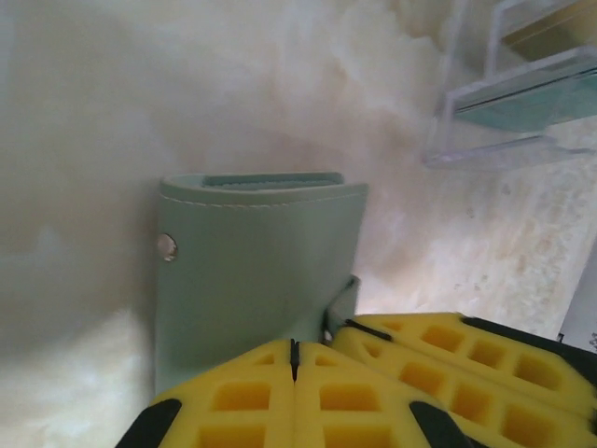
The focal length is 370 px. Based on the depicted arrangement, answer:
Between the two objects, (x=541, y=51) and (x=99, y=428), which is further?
(x=541, y=51)

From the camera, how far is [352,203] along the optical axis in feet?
0.39

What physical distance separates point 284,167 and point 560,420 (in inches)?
3.82

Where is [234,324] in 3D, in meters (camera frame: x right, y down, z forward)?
(-0.015, 0.025, 0.095)

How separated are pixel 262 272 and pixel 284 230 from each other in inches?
0.48

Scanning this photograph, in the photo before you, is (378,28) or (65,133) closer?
(65,133)

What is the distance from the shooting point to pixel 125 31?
8.1cm

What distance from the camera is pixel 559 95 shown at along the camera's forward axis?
0.492ft

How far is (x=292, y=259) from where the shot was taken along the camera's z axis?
0.324ft

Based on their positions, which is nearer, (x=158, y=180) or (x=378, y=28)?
(x=158, y=180)

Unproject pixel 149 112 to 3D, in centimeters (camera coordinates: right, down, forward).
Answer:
(-3.5, -2.8, 9.0)

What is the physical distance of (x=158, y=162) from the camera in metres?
0.10

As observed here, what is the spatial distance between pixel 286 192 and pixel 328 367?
0.04 metres

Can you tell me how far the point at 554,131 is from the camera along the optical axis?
0.29 m

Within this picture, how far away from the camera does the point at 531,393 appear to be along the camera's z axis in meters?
0.09

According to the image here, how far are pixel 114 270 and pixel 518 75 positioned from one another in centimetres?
16.4

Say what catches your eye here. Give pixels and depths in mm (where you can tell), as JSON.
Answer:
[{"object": "card holder", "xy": [256, 281], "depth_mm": 93}, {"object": "clear tray", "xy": [485, 121]}]

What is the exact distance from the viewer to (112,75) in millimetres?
82
